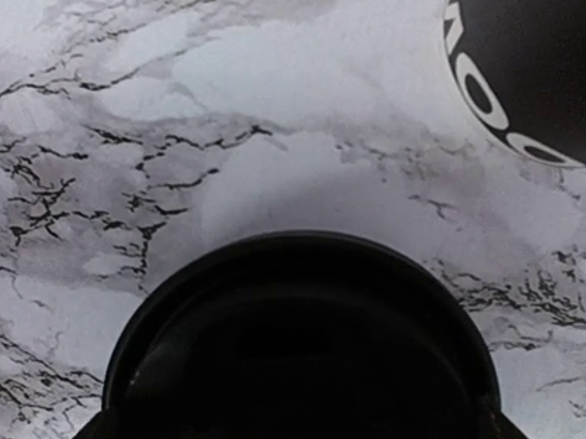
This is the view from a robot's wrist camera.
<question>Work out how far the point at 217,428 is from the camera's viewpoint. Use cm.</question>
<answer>Approximately 9.0 cm.</answer>
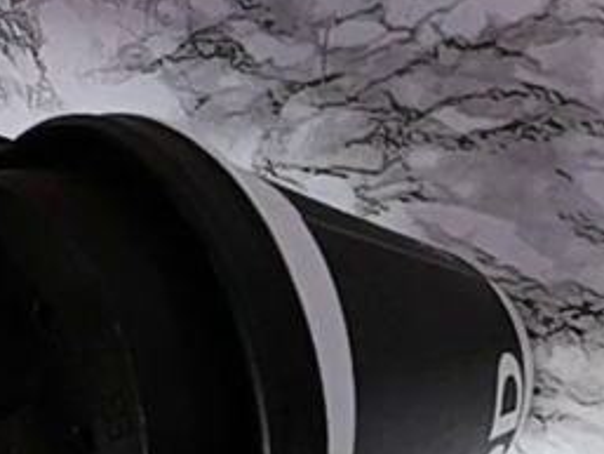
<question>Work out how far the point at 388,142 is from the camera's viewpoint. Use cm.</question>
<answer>Approximately 22.6 cm.</answer>
